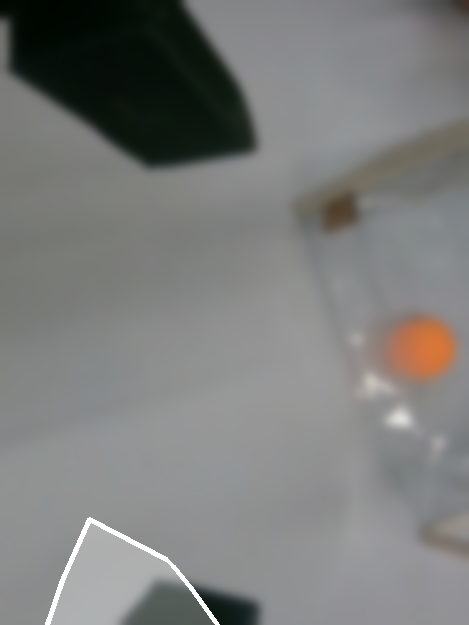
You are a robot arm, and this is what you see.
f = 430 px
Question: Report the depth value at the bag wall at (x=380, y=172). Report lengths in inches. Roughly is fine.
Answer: 8 inches

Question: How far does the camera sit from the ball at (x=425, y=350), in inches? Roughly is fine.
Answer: 11 inches

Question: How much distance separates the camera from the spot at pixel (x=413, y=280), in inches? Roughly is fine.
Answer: 12 inches

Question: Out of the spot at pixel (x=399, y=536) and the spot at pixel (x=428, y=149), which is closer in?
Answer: the spot at pixel (x=428, y=149)

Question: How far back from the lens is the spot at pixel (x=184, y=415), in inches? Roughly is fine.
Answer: 10 inches

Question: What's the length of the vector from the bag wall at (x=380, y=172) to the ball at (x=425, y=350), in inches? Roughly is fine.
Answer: 5 inches

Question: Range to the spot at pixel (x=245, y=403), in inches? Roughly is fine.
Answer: 11 inches

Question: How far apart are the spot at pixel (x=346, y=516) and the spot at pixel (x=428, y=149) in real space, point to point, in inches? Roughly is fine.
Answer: 9 inches

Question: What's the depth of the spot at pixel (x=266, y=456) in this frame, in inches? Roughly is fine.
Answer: 11 inches

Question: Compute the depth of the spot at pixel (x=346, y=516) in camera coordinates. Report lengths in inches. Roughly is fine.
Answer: 11 inches

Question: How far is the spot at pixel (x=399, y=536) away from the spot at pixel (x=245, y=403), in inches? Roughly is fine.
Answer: 5 inches

